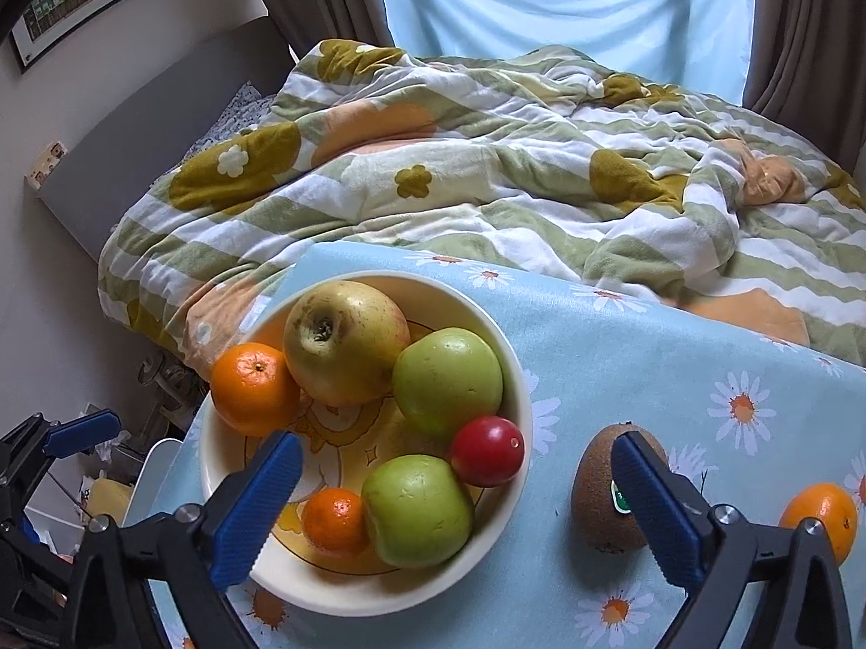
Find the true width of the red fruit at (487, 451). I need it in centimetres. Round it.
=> About 3 centimetres across.
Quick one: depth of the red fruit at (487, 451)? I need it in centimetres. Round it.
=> 14 centimetres from the camera.
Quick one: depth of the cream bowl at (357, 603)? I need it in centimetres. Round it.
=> Maybe 13 centimetres.
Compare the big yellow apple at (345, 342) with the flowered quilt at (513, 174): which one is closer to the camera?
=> The big yellow apple is in front.
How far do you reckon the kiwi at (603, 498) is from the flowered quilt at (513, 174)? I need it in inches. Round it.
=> They're about 21 inches apart.
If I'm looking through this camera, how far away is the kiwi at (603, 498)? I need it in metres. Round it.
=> 0.14 metres or so.
